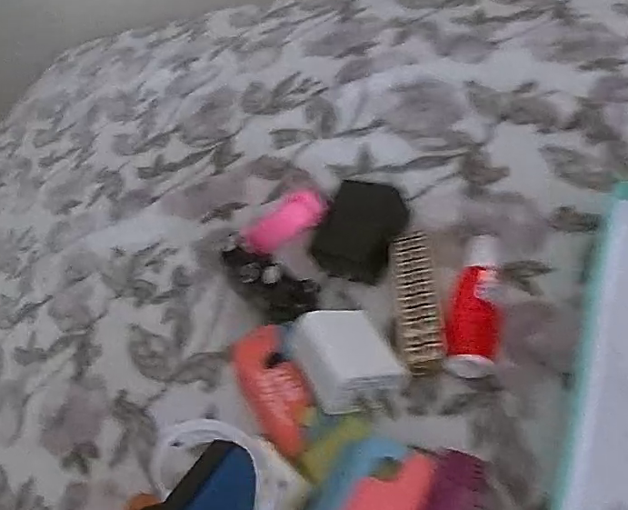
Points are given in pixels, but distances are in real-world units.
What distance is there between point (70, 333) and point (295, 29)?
0.352m

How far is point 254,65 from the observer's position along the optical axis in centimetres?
52.2

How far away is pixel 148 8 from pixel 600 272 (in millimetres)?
731

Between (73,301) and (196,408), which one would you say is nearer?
(196,408)

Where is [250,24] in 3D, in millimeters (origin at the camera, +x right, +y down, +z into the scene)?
(-84, -253, 589)

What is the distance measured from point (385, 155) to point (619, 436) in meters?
0.232

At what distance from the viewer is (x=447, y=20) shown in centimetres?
44.7

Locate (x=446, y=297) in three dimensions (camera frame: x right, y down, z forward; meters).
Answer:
(0.069, 0.022, 0.285)

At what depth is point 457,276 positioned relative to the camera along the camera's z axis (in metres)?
0.291

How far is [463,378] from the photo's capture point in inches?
10.10

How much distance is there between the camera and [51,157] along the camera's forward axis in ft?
1.970

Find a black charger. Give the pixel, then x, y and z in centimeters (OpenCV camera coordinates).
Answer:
(358, 233), at (2.4, -1.2, 30.3)

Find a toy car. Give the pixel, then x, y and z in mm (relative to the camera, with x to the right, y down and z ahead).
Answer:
(272, 282), at (-23, 14, 299)

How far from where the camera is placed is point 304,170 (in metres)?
0.384

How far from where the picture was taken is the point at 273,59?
515 mm

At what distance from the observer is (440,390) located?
0.847 ft

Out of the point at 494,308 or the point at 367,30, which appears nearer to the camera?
the point at 494,308

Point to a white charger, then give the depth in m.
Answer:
(348, 358), 0.247 m

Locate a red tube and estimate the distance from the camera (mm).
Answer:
(473, 319), 248 mm

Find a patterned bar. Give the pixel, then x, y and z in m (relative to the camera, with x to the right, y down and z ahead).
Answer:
[417,314], at (0.051, 0.029, 0.272)

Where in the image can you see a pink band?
[286, 220]

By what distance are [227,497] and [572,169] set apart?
282mm

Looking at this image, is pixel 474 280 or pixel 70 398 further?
pixel 70 398
